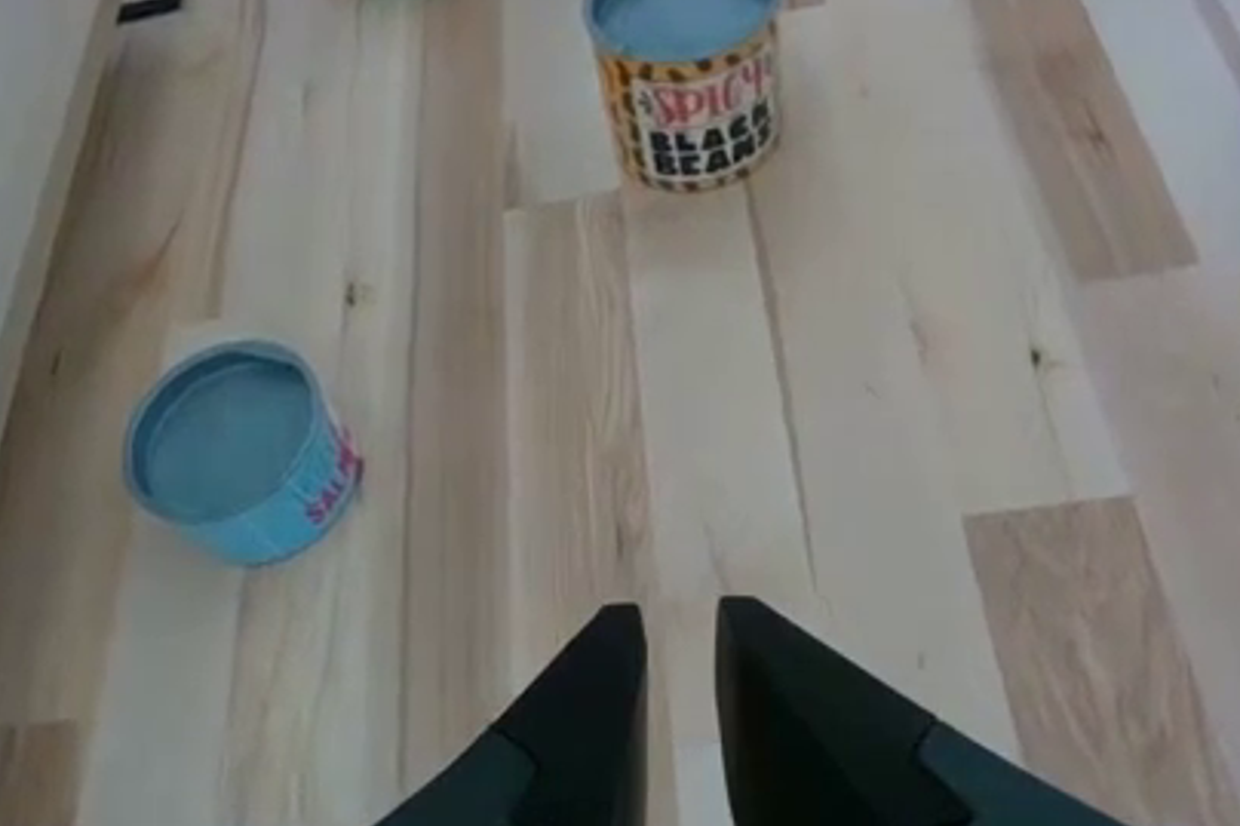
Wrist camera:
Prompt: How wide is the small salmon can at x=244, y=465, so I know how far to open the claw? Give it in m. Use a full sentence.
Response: From the image, the width of the small salmon can at x=244, y=465 is estimated at 0.073 metres.

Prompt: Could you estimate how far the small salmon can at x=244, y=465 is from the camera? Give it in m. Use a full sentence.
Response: The camera sees the small salmon can at x=244, y=465 at a depth of 0.309 metres.

